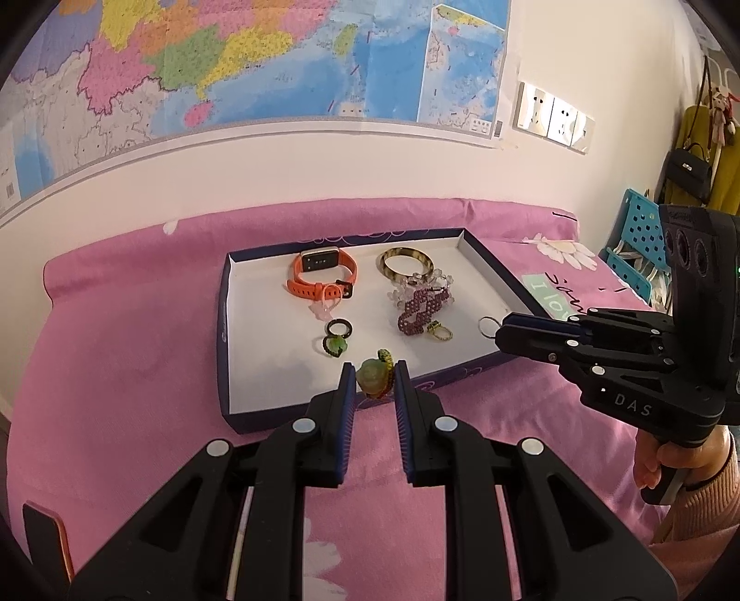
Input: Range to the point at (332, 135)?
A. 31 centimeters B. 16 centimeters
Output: A
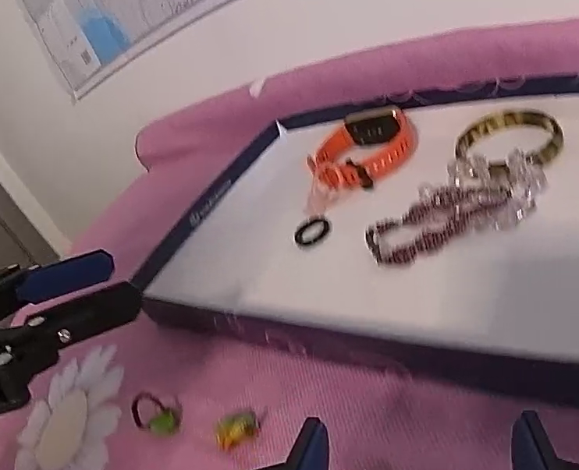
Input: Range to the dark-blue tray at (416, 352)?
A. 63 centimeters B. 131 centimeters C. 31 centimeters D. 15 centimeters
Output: D
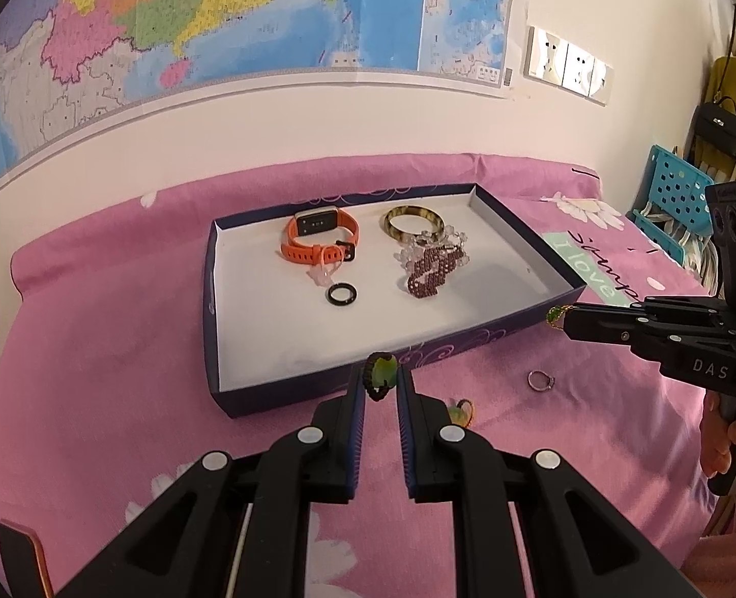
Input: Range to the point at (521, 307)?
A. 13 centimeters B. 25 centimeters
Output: B
